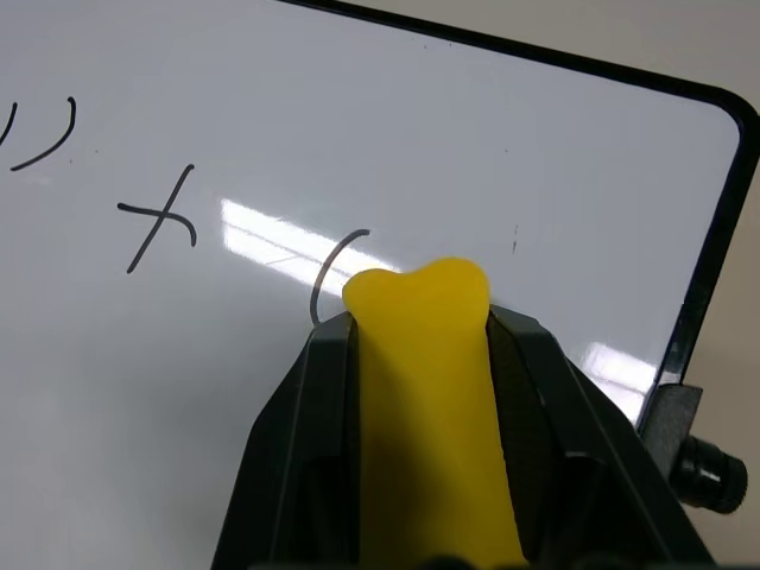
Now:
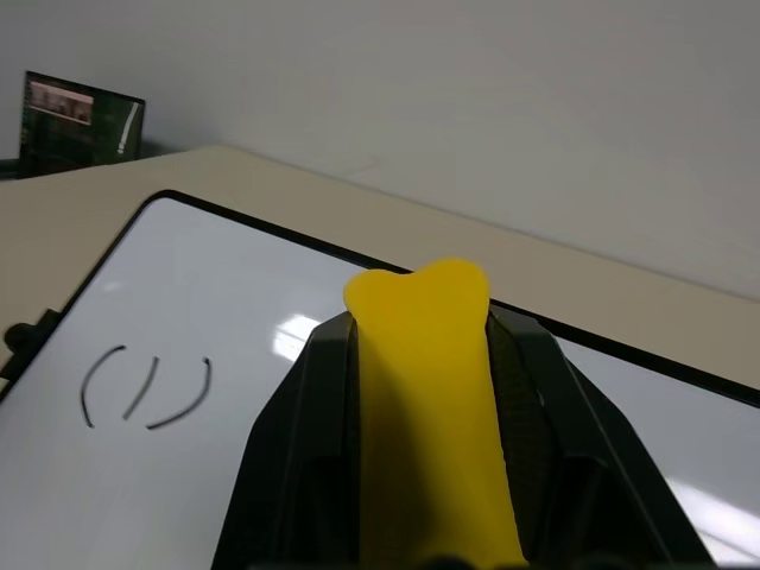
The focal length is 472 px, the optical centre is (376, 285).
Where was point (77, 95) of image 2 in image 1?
out of view
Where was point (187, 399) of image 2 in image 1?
[51, 135]
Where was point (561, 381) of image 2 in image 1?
on the gripper
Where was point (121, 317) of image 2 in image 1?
out of view
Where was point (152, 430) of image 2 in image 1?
[16, 169]
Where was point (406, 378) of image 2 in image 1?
moved
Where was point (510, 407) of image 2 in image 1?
on the gripper
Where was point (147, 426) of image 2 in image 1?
[11, 167]
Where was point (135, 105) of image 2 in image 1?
out of view
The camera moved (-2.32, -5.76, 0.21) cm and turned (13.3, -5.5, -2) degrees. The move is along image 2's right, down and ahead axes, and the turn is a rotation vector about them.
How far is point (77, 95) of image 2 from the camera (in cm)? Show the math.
Same point in image 1: out of view, so can't triangulate
Depth ≈ 73.5 cm
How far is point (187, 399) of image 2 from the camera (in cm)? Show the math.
Same point in image 1: (51, 135)
Lens distortion: small
With the camera's turn undone = (51, 135) rotated by (-13.3, 5.5, 2) degrees = (129, 245)
Parallax in y = 245 - 399 = -154 px
Pixels from centre = 245 - 285 = -40 px
Depth = (focal length * move down - pixels from centre * move ahead) / parallax = (472 * (-5.76) - (-40) * 0.21) / (-154) = (-2718.72 - (-8.4)) / (-154) = -2710.32 / (-154) = 17.6 cm
